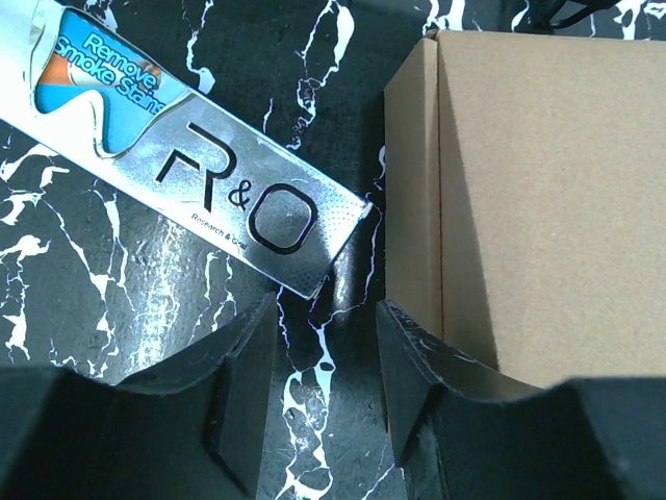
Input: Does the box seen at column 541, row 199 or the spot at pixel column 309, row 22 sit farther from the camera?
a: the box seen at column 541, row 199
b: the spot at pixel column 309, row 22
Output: b
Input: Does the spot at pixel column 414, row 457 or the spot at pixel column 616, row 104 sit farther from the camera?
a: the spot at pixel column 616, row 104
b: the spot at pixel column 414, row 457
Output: a
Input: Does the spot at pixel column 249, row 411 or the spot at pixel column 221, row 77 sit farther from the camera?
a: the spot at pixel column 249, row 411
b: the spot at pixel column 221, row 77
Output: b
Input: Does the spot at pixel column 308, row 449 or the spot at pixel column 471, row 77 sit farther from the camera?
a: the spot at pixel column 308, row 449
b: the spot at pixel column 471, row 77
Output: a
